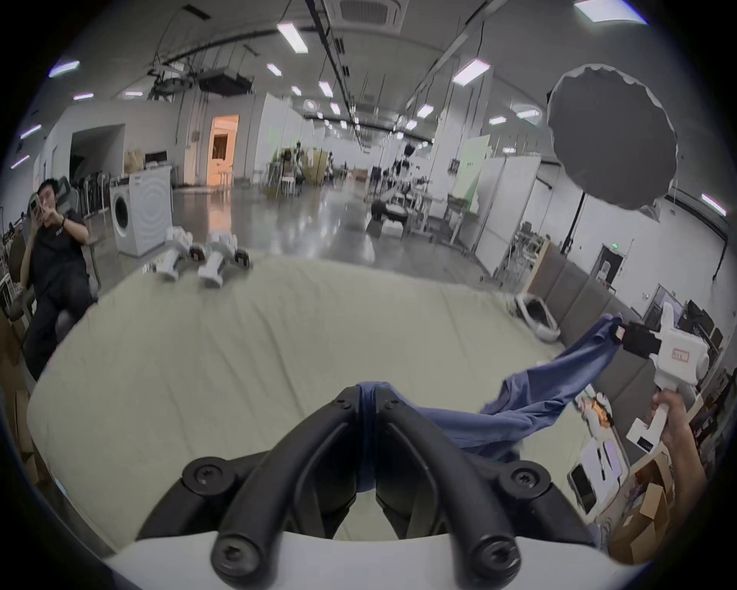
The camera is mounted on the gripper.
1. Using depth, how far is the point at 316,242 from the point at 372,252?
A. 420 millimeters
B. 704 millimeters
B.
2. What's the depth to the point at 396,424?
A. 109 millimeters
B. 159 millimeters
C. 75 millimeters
C.
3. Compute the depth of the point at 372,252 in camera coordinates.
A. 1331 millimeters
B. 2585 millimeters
B.
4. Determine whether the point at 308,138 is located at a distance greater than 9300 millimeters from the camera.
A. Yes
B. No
B.
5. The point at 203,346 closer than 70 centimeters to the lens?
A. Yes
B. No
A.
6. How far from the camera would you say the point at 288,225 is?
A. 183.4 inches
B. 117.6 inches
B.
